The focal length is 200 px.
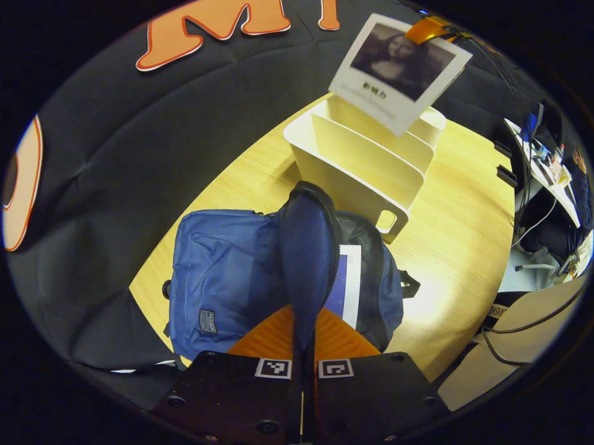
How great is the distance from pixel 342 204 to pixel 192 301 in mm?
355

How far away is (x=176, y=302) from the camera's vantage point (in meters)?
0.28

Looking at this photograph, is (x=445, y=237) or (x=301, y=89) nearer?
(x=445, y=237)

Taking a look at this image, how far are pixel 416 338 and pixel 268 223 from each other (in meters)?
0.41

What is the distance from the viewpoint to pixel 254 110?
44.8cm

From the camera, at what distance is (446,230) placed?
1.204ft

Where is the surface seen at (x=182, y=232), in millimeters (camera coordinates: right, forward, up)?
(-221, 336, -22)

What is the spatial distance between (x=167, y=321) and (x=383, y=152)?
66.5cm

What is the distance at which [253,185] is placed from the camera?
19.95 inches

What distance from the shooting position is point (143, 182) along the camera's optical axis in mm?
308

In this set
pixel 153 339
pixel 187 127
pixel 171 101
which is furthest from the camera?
pixel 153 339

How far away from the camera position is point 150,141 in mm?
262

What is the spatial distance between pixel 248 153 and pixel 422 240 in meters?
0.54

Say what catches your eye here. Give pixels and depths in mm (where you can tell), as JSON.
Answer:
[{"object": "cluttered desk", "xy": [547, 167]}, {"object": "white-edged blue book", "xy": [349, 281]}, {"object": "wooden table", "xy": [460, 247], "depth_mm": 342}]

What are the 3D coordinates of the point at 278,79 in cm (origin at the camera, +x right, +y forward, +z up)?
(-5.3, 41.0, 44.9)

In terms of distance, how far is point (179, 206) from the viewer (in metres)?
0.46

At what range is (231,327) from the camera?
26.8 centimetres

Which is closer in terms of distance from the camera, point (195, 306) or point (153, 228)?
point (195, 306)
